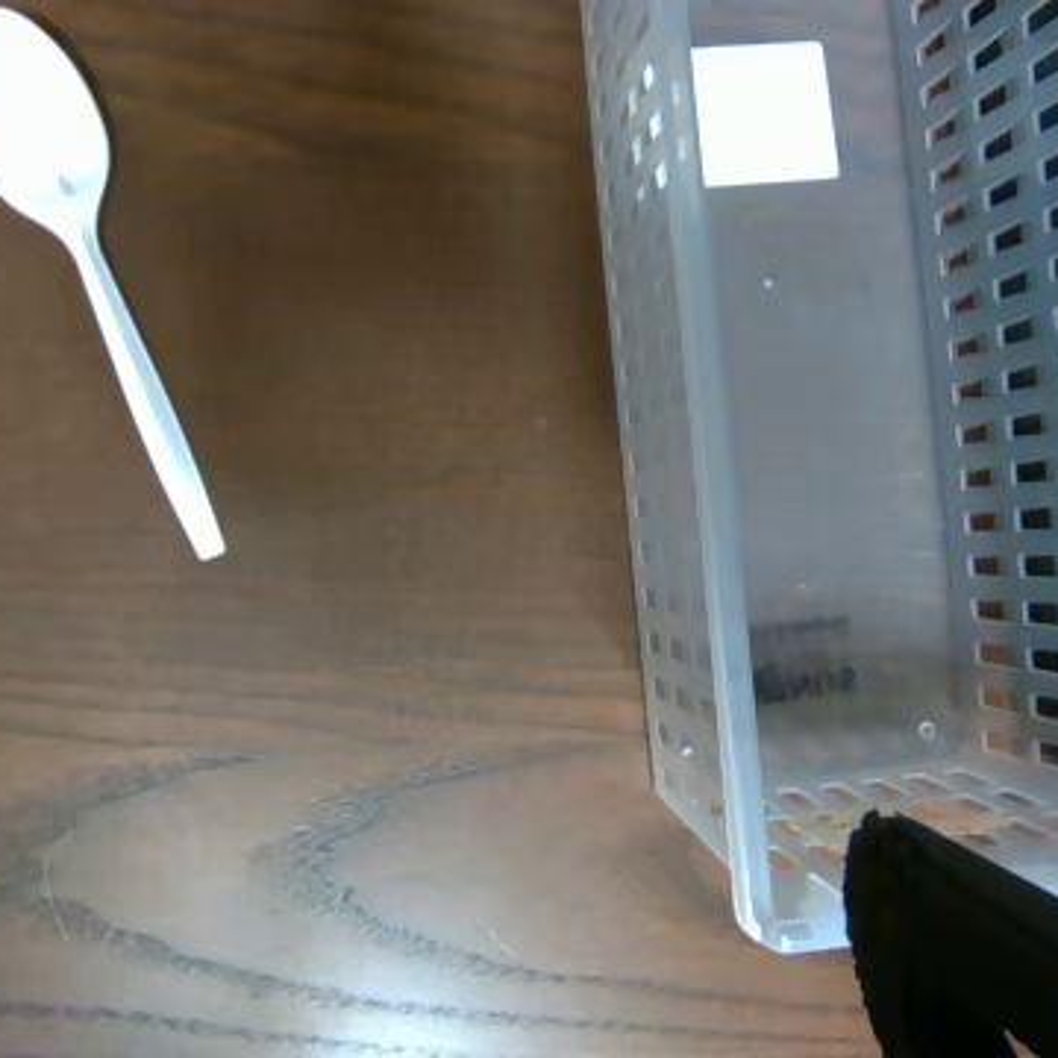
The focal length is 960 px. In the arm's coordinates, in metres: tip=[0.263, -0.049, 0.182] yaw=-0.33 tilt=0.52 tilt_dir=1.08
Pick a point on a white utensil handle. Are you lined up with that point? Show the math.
White utensil handle: pixel (151, 407)
Where the gripper would land: (323, 677)
Gap right in the picture: about -0.053 m
Gap up in the picture: about 0.081 m
Picture right, in the arm's axes = (cos(yaw), sin(yaw)) = (cos(-0.33), sin(-0.33)) = (0.946, -0.324)
Picture up, in the arm's axes = (-sin(yaw), cos(yaw)) = (0.324, 0.946)
Move = gap right * picture right + gap up * picture up = -0.053 * (0.946, -0.324) + 0.081 * (0.324, 0.946) = (-0.024, 0.094) m
New position = tip + move = (0.263, -0.049) + (-0.024, 0.094) = (0.239, 0.045) m
Length of the move = sqrt((-0.024)^2 + 0.094^2) = 0.097 m
Lined up (within 0.02 m)? 0.097 >= 0.02, so no
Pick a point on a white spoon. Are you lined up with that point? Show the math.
White spoon: pixel (24, 101)
Where the gripper would land: (323, 677)
Gap right in the picture: about -0.092 m
Gap up in the picture: about 0.171 m
Picture right, in the arm's axes = (cos(yaw), sin(yaw)) = (cos(-0.33), sin(-0.33)) = (0.946, -0.324)
Picture up, in the arm's axes = (-sin(yaw), cos(yaw)) = (0.324, 0.946)
Move = gap right * picture right + gap up * picture up = -0.092 * (0.946, -0.324) + 0.171 * (0.324, 0.946) = (-0.032, 0.192) m
New position = tip + move = (0.263, -0.049) + (-0.032, 0.192) = (0.231, 0.143) m
Length of the move = sqrt((-0.032)^2 + 0.192^2) = 0.195 m
Lined up (within 0.02 m)? 0.195 >= 0.02, so no
